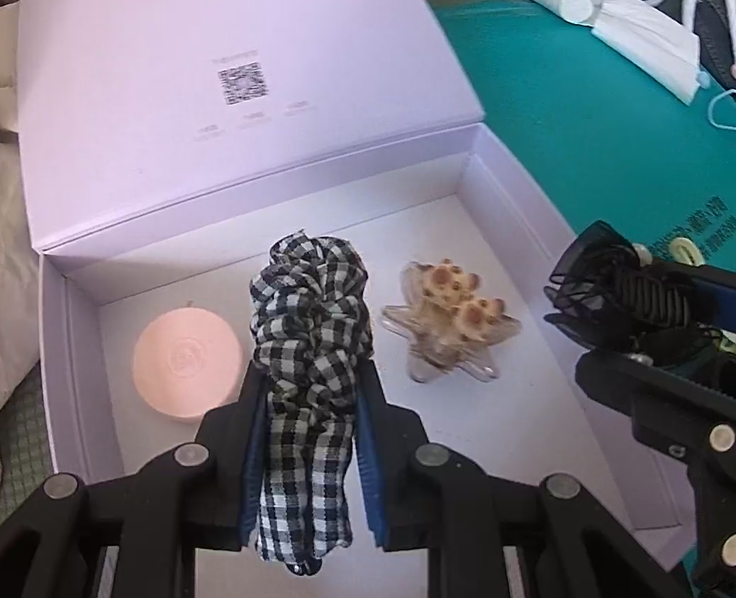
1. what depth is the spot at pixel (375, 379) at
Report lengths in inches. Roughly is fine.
Approximately 4 inches.
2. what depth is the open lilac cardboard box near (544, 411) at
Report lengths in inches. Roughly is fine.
Approximately 8 inches.
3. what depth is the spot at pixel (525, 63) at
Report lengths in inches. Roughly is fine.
Approximately 13 inches.
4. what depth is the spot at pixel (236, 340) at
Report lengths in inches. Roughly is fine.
Approximately 7 inches.
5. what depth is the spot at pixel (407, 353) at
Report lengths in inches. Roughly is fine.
Approximately 8 inches.
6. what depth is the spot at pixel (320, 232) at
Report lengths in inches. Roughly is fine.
Approximately 9 inches.
